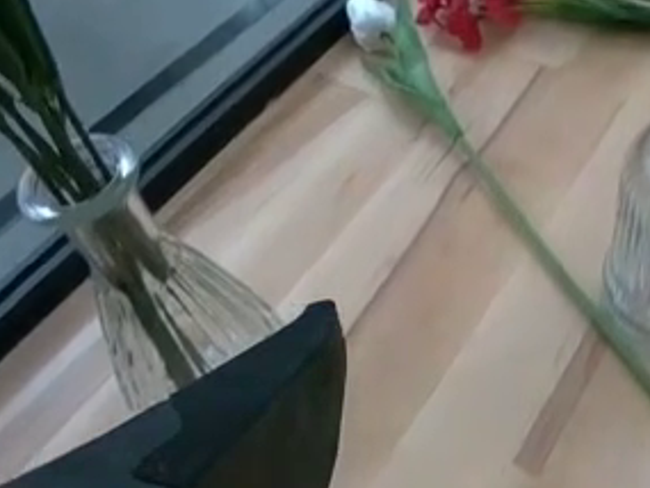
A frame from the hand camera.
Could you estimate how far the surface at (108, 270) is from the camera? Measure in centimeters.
roughly 25.0 centimeters

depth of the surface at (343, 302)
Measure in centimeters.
roughly 35.5 centimeters

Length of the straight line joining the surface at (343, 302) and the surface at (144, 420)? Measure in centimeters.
roughly 28.1 centimeters

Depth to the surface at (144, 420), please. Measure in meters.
roughly 0.075 meters

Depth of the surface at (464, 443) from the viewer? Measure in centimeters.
roughly 30.0 centimeters

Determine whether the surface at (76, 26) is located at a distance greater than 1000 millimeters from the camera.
yes

